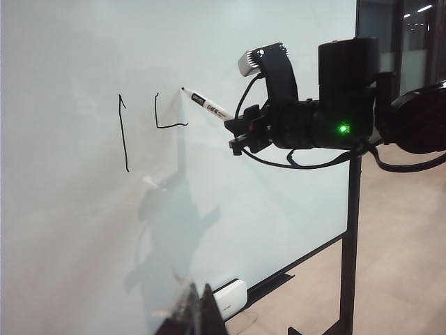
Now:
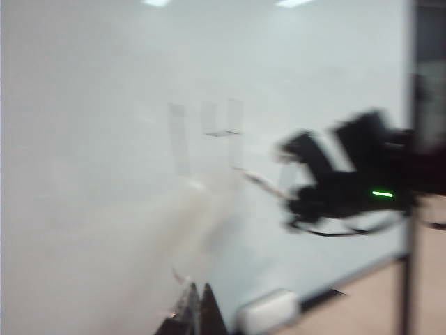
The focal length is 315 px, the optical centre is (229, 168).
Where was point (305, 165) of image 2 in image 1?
moved
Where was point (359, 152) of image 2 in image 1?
moved
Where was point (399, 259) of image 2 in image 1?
[339, 235]
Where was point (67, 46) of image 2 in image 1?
out of view
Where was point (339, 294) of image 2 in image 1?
[286, 275]
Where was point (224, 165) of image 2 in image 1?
[166, 155]
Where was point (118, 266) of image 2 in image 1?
[50, 273]
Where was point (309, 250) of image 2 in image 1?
[257, 237]
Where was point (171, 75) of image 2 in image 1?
[99, 58]
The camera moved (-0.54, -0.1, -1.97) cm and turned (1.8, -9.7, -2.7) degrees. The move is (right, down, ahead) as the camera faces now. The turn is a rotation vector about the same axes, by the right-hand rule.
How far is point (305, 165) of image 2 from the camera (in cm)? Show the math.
Match in image 1: it moved, so can't triangulate
Depth by eye ≈ 43.6 cm
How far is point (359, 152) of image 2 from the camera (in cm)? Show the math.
Match in image 1: it moved, so can't triangulate
Depth by eye ≈ 35.2 cm
